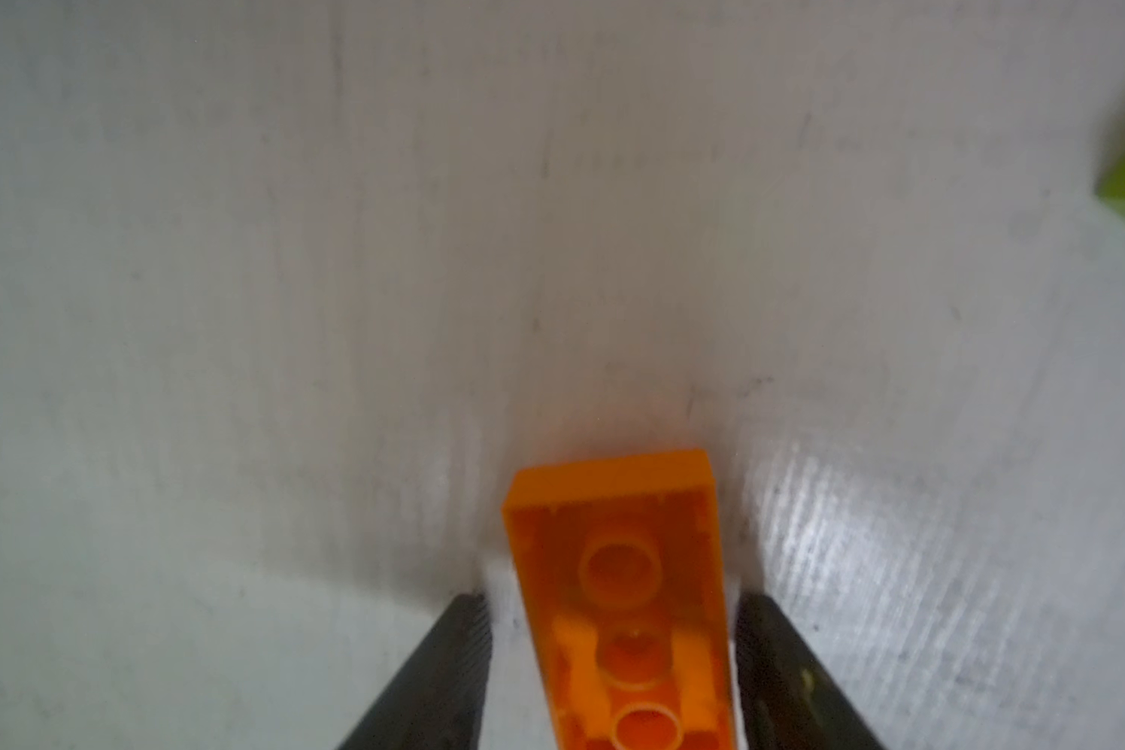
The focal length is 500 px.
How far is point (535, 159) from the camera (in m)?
0.073
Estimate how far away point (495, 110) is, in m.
0.072
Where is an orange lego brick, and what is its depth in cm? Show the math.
Position in the image: (614, 539)
Endpoints: (533, 635), (725, 618)
Size in the image = sqrt((725 - 533)^2 + (635 - 618)^2) = 193 px
Real size: about 3.1 cm
Distance from the camera = focal length * real size / size in the image = 500 * 3.1 / 193 = 8.0 cm
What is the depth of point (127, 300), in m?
0.082
